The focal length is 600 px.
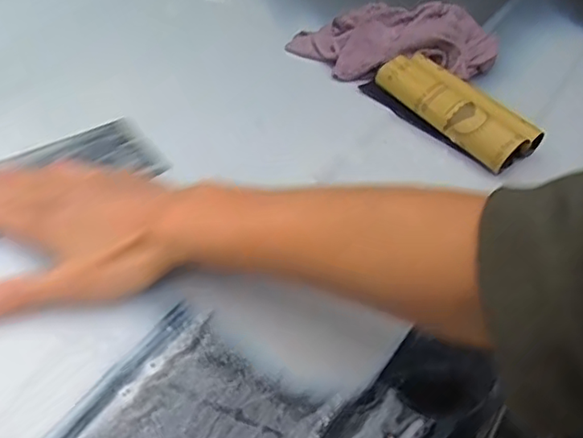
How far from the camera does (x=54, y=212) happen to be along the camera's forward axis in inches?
15.22

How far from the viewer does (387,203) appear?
289 millimetres

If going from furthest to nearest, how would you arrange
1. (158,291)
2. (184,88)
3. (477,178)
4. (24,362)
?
(184,88) → (477,178) → (158,291) → (24,362)

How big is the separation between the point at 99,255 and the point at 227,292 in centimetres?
8.0

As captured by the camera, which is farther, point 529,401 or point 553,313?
point 529,401

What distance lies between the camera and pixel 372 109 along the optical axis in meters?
0.536

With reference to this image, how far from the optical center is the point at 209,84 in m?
0.579

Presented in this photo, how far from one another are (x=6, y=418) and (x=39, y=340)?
43mm

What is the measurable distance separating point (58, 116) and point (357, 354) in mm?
352

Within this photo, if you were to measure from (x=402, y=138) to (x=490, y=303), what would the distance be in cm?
28.9

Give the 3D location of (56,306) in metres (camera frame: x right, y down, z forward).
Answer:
(-0.133, 0.049, 0.348)

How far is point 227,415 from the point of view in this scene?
327 millimetres

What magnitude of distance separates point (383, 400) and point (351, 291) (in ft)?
0.255

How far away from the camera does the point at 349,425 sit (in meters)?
0.329

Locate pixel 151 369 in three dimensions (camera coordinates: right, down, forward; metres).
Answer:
(-0.078, 0.084, 0.343)

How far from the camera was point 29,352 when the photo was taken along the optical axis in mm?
335

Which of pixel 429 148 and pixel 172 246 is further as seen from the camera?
pixel 429 148

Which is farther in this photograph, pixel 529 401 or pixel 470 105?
pixel 470 105

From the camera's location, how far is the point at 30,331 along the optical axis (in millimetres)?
340

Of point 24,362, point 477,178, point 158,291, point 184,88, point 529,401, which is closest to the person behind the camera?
point 529,401

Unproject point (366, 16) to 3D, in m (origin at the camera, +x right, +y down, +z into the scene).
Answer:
(0.073, -0.197, 0.583)

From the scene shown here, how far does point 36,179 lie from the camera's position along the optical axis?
0.422 m

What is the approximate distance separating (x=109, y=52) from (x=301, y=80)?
0.193 metres
